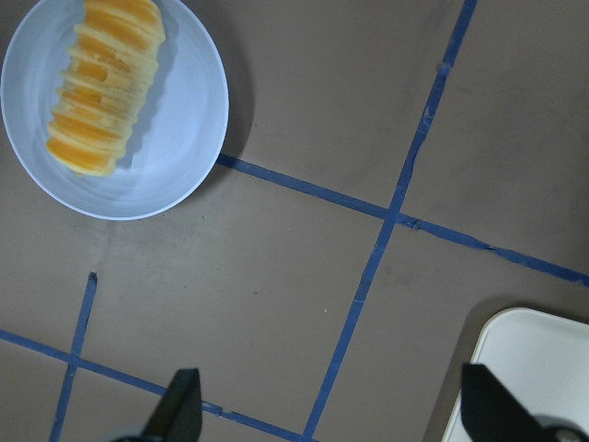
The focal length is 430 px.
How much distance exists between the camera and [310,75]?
36.4cm

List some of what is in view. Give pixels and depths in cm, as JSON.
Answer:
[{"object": "bread", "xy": [101, 87], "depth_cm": 33.4}]

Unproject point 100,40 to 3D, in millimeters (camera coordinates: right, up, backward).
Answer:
(-150, 139, -328)

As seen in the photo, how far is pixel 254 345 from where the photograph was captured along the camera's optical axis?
1.335 feet

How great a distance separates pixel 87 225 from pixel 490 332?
0.38m

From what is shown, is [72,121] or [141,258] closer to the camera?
[72,121]

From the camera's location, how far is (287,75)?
1.199 ft

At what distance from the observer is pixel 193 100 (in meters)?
0.37

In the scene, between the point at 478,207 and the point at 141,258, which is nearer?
the point at 478,207

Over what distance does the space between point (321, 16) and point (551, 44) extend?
188 mm

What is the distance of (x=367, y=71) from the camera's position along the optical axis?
0.36 m

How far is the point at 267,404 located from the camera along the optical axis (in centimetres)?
41.6

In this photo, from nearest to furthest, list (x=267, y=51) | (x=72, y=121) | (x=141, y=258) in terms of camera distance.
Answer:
(x=72, y=121) < (x=267, y=51) < (x=141, y=258)

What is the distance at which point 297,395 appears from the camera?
41.2cm

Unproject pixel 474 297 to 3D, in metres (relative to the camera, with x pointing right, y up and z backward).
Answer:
(0.159, -0.069, -0.383)

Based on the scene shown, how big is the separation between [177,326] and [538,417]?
0.35 meters

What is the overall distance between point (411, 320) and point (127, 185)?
286 mm

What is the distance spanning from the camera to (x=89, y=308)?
41.5 cm
